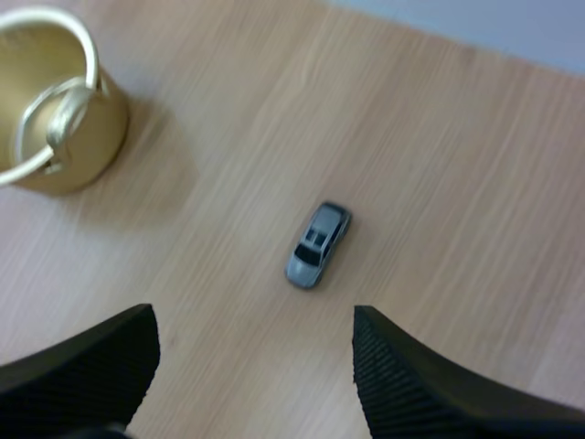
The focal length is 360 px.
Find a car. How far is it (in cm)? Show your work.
Position in the image: (325, 230)
Edges: (295, 285), (338, 206)
Span in pixels = √((338 − 295)² + (285 − 206)²) = 90 px
Physical span ≈ 6.5 cm
Depth = focal length × physical span ÷ span in pixels = 360 × 6.5 ÷ 90 = 26.0 cm
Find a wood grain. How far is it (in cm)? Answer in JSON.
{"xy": [275, 107], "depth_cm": 30.8}
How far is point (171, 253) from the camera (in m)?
0.29
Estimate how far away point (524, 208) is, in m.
0.25
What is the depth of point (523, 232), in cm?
24.2
